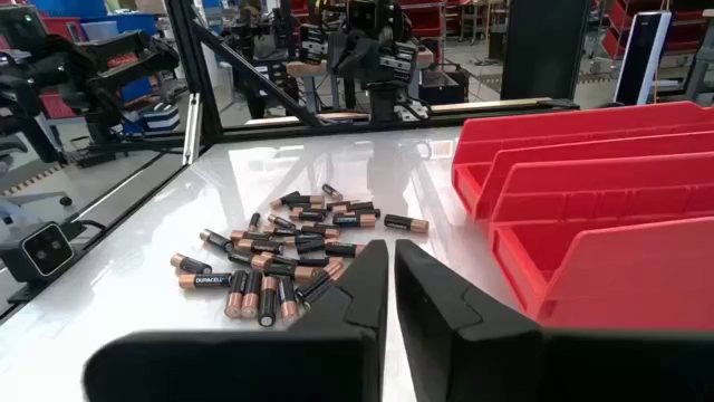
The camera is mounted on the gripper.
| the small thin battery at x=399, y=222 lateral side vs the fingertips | Right. |
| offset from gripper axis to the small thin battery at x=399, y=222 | 0.038 meters to the right, then 0.109 meters down. |
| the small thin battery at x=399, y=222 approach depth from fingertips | 0.267 meters. |
